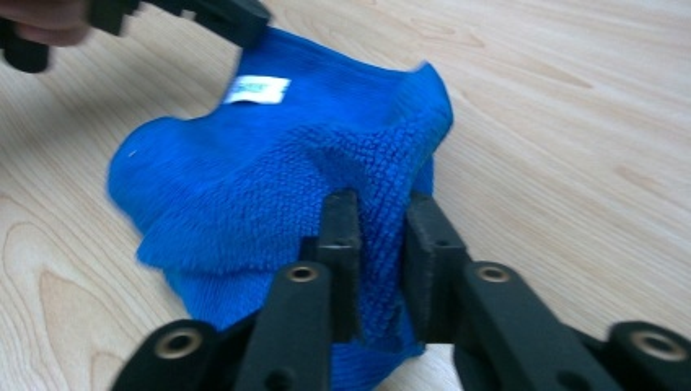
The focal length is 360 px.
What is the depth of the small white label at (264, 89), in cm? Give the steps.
Real size ≈ 3.4 cm
Opposite edges: (230, 89), (286, 89)
Apparent size = 286 - 230 = 56 px
Distance from the camera = focal length × real size / apparent size = 360 × 3.4 / 56 = 21.9 cm
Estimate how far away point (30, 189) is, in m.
0.20
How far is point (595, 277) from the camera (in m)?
0.15
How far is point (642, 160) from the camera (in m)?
0.18
